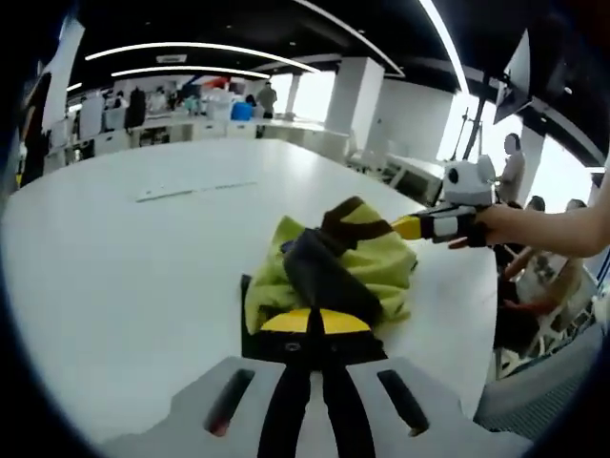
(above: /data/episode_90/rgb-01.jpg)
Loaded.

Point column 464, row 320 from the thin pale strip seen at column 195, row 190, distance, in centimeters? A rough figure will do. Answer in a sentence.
From point column 464, row 320 to the thin pale strip seen at column 195, row 190 it is 54 centimetres.
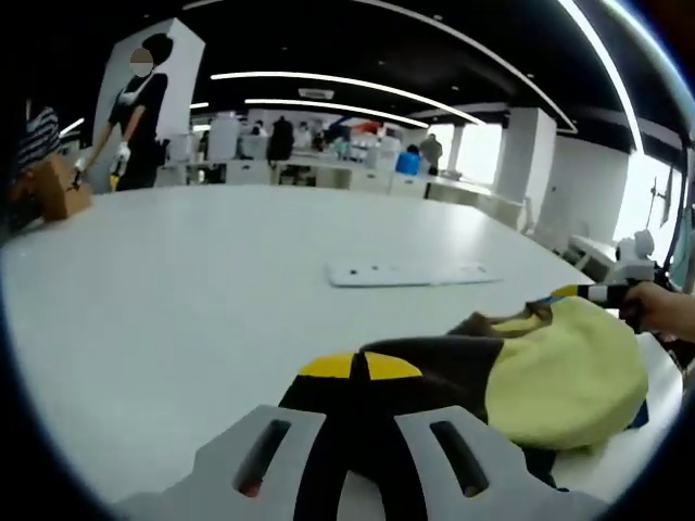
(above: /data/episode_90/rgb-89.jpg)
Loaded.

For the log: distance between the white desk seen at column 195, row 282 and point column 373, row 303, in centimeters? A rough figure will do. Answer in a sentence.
The real-world distance between the white desk seen at column 195, row 282 and point column 373, row 303 is approximately 21 centimetres.
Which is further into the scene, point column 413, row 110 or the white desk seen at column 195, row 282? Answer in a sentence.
Of point column 413, row 110 and the white desk seen at column 195, row 282, the more distant from the viewpoint is point column 413, row 110.
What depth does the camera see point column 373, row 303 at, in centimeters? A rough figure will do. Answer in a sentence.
Seen from the camera, point column 373, row 303 lies at a depth of 24 centimetres.
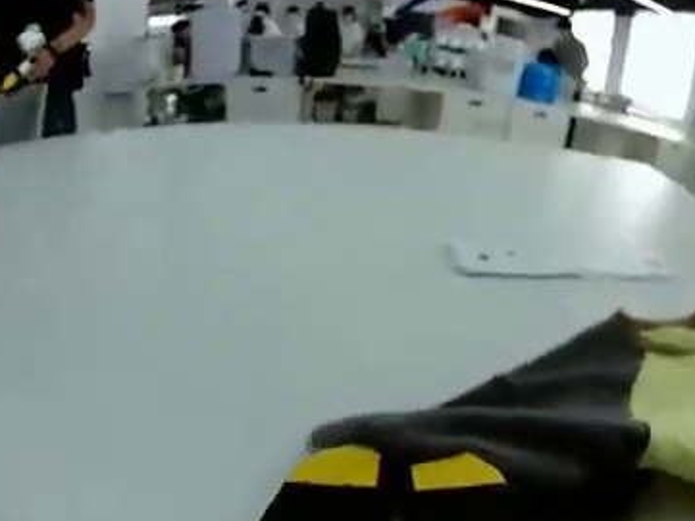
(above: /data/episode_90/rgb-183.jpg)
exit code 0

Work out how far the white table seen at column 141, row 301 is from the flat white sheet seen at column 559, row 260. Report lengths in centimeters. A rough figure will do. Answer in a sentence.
distance from the white table seen at column 141, row 301 to the flat white sheet seen at column 559, row 260 is roughly 39 centimetres
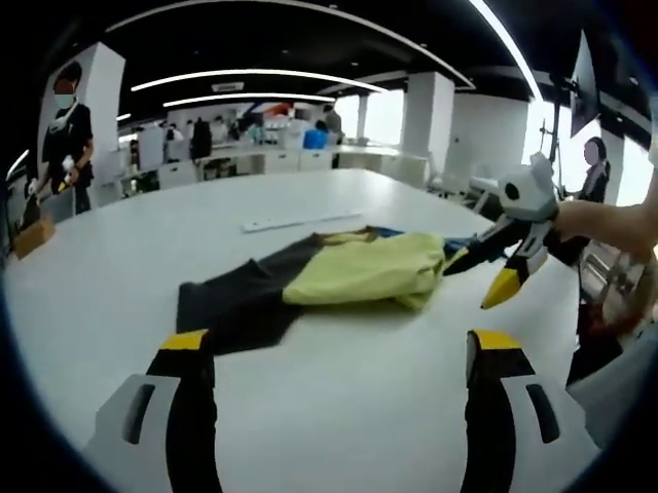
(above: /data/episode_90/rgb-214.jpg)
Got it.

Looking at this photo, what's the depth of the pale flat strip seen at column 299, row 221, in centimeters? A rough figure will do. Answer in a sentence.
The distance between the lens and the pale flat strip seen at column 299, row 221 is 49 centimetres.
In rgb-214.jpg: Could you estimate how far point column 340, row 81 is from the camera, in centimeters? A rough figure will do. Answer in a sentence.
Measured from the camera, point column 340, row 81 is 435 centimetres away.
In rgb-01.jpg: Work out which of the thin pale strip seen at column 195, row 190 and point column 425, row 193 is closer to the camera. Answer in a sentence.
The thin pale strip seen at column 195, row 190 and point column 425, row 193 differ in depth, and the closer of them is the thin pale strip seen at column 195, row 190.
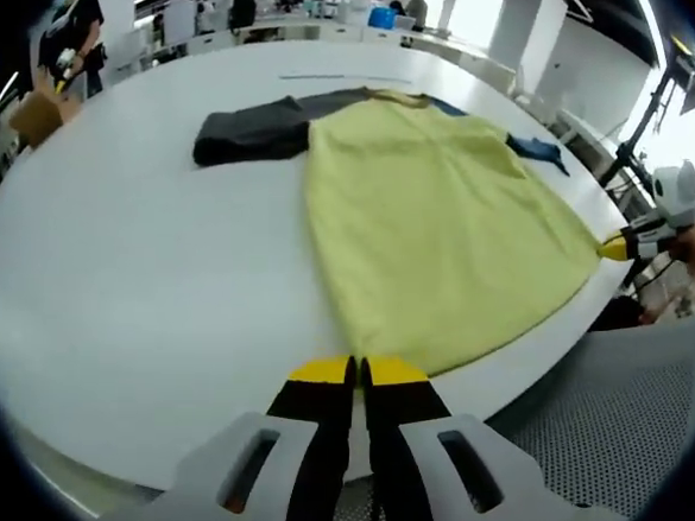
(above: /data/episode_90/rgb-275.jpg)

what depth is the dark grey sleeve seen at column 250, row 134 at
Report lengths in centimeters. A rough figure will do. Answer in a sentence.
Judging by eye, the dark grey sleeve seen at column 250, row 134 is 24 centimetres from the camera.
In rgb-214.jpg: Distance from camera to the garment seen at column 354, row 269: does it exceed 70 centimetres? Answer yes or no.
No.
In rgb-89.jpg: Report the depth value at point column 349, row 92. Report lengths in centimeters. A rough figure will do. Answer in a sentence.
Judging by eye, point column 349, row 92 is 462 centimetres from the camera.
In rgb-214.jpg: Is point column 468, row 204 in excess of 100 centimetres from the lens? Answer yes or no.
Yes.
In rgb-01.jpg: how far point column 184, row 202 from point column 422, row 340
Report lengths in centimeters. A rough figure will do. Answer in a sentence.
The direct distance between point column 184, row 202 and point column 422, row 340 works out to 43 centimetres.
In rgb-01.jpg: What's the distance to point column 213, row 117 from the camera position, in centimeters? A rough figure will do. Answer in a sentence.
Judging by eye, point column 213, row 117 is 191 centimetres from the camera.
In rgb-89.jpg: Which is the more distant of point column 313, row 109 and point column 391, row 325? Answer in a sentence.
Out of point column 313, row 109 and point column 391, row 325, the one further from the camera is point column 313, row 109.
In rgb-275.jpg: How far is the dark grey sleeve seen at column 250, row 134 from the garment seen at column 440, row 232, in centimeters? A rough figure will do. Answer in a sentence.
The direct distance between the dark grey sleeve seen at column 250, row 134 and the garment seen at column 440, row 232 works out to 23 centimetres.
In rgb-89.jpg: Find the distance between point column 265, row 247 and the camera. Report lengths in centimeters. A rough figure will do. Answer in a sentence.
The picture puts point column 265, row 247 at a depth of 32 centimetres.
